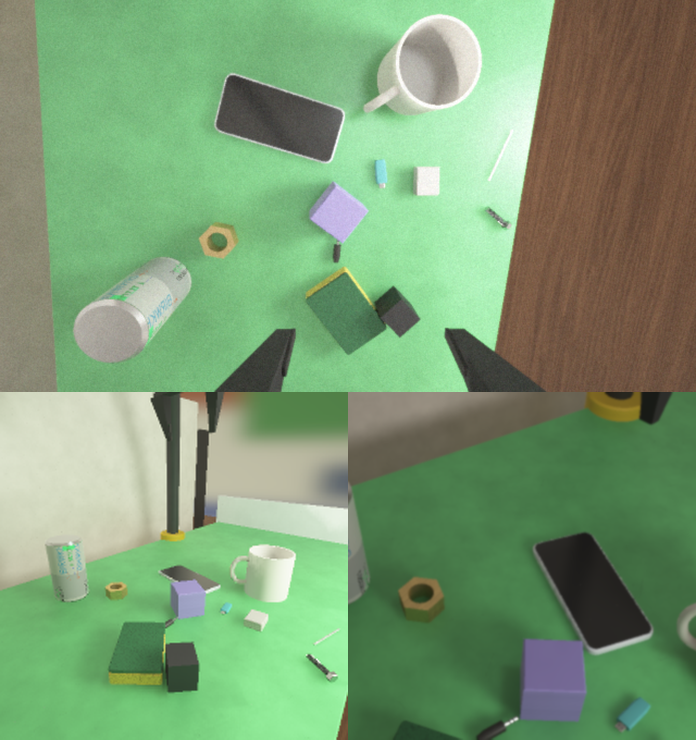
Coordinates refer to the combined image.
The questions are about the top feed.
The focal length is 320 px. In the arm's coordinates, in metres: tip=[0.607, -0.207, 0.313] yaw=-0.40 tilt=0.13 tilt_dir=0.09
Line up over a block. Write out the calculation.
Block: pixel (337, 212)
Going straight down, the gripper lands at: (332, 212)
Gap right in the picture ~ 0.005 m
Gap up in the picture ~ 0.000 m
Picture right, in the arm's axes = (cos(yaw), sin(yaw)) = (cos(-0.40), sin(-0.40)) = (0.921, -0.389)
Picture up, in the arm's axes = (-sin(yaw), cos(yaw)) = (0.389, 0.921)
Move = gap right * picture right + gap up * picture up = 0.005 * (0.921, -0.389) + 0.000 * (0.389, 0.921) = (0.005, -0.002) m
Goal = tip + move = (0.607, -0.207) + (0.005, -0.002) = (0.612, -0.209) m
Length of the move = sqrt(0.005**2 + (-0.002)**2) = 0.005 m
Lined up to begin with (within 0.02 m)? 0.005 < 0.02, so yes
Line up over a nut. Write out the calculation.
Nut: pixel (212, 246)
Going straight down, the gripper lands at: (332, 212)
Gap right in the picture ~ -0.151 m
Gap up in the picture ~ -0.049 m
Picture right, in the arm's axes = (cos(yaw), sin(yaw)) = (cos(-0.40), sin(-0.40)) = (0.921, -0.389)
Picture up, in the arm's axes = (-sin(yaw), cos(yaw)) = (0.389, 0.921)
Move = gap right * picture right + gap up * picture up = -0.151 * (0.921, -0.389) + (-0.049) * (0.389, 0.921) = (-0.158, 0.014) m
Goal = tip + move = (0.607, -0.207) + (-0.158, 0.014) = (0.449, -0.193) m
Length of the move = sqrt((-0.158)**2 + 0.014**2) = 0.159 m
Lined up to begin with (within 0.02 m)? 0.159 >= 0.02, so no
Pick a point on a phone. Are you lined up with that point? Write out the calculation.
Phone: pixel (278, 119)
Going straight down, the gripper lands at: (332, 212)
Gap right in the picture ~ -0.063 m
Gap up in the picture ~ 0.110 m
Picture right, in the arm's axes = (cos(yaw), sin(yaw)) = (cos(-0.40), sin(-0.40)) = (0.921, -0.389)
Picture up, in the arm's axes = (-sin(yaw), cos(yaw)) = (0.389, 0.921)
Move = gap right * picture right + gap up * picture up = -0.063 * (0.921, -0.389) + 0.110 * (0.389, 0.921) = (-0.015, 0.126) m
Goal = tip + move = (0.607, -0.207) + (-0.015, 0.126) = (0.592, -0.081) m
Length of the move = sqrt((-0.015)**2 + 0.126**2) = 0.127 m
Lined up (within 0.02 m)? 0.127 >= 0.02, so no
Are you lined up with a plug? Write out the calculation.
Plug: pixel (336, 251)
Going straight down, the gripper lands at: (332, 212)
Gap right in the picture ~ 0.008 m
Gap up in the picture ~ -0.062 m
Picture right, in the arm's axes = (cos(yaw), sin(yaw)) = (cos(-0.40), sin(-0.40)) = (0.921, -0.389)
Picture up, in the arm's axes = (-sin(yaw), cos(yaw)) = (0.389, 0.921)
Move = gap right * picture right + gap up * picture up = 0.008 * (0.921, -0.389) + (-0.062) * (0.389, 0.921) = (-0.017, -0.060) m
Goal = tip + move = (0.607, -0.207) + (-0.017, -0.060) = (0.590, -0.267) m
Length of the move = sqrt((-0.017)**2 + (-0.060)**2) = 0.062 m
Lined up (within 0.02 m)? 0.062 >= 0.02, so no
